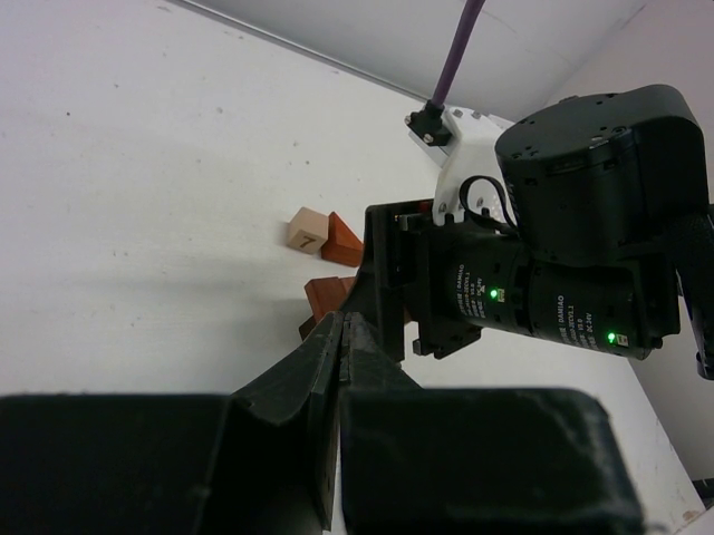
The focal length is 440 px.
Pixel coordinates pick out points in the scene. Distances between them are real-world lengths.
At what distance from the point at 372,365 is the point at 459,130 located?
7.39 inches

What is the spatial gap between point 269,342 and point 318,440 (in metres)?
0.316

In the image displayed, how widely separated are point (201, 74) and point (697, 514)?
84.4 centimetres

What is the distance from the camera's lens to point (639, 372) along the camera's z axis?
75.7 centimetres

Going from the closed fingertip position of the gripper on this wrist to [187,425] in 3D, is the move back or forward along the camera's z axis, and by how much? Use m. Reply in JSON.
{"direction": "back", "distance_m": 0.117}

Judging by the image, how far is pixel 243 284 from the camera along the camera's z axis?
0.365 metres

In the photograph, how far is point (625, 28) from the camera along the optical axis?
2.634ft

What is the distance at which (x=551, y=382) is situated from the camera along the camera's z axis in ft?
1.755

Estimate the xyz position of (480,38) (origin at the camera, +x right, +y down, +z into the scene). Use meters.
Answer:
(0.208, -0.407, 0.746)

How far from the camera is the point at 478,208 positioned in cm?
27.4

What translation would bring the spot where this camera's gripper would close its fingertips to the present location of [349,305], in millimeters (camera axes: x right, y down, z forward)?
(-1, 5, 145)

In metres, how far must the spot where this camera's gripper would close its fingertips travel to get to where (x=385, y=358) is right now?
0.052

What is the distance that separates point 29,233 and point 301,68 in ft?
1.317

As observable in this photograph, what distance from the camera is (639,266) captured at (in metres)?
0.171

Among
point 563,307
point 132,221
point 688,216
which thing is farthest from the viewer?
point 132,221

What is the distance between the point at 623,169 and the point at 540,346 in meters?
0.451

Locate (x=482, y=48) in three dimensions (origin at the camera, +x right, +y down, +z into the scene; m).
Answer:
(0.218, -0.399, 0.766)

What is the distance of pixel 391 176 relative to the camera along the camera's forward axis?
0.565 metres

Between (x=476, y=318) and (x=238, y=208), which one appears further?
(x=238, y=208)

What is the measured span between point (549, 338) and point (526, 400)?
0.202m

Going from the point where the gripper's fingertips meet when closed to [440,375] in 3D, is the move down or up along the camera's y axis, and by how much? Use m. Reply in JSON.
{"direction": "down", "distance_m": 0.086}

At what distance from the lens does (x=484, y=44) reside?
758 mm

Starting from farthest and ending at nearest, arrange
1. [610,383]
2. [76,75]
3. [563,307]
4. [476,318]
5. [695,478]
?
[695,478] → [610,383] → [76,75] → [476,318] → [563,307]

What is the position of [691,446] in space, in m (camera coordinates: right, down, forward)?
(0.532, 0.277, 0.691)

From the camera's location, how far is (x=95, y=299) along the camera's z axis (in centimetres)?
29.5

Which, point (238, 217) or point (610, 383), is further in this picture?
point (610, 383)

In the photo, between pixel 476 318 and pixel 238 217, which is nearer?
pixel 476 318
